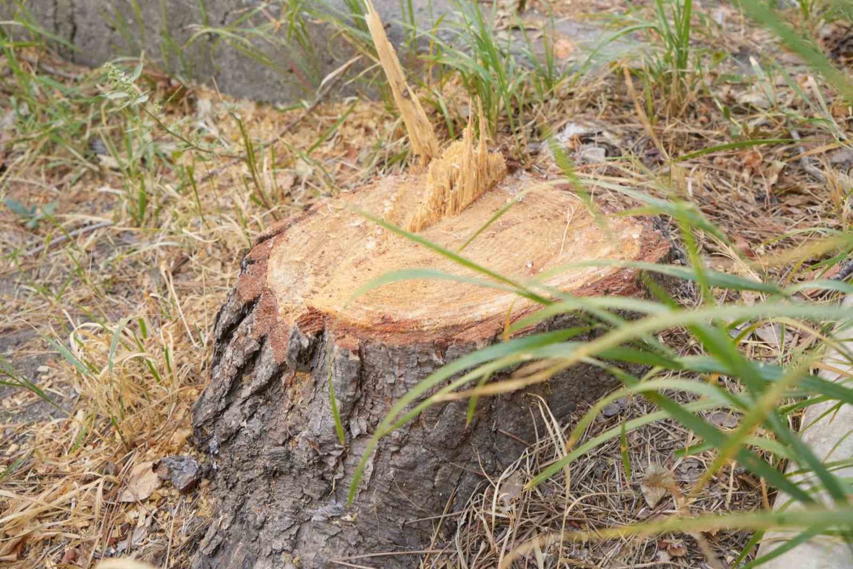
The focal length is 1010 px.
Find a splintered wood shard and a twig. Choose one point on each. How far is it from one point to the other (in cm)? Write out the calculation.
Splintered wood shard: pixel (459, 178), depth ≈ 71.3 cm
Twig: pixel (68, 237), depth ≈ 90.4 cm
Difference across the image ≈ 34.5 cm
Depth difference = 90.4 - 71.3 = 19.1 cm
Total distance = sqrt(difference across the image^2 + depth difference^2) = sqrt(34.5^2 + 19.1^2) = 39.4 cm
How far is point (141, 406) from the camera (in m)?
0.773
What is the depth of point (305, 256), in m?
0.688
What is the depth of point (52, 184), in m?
1.043
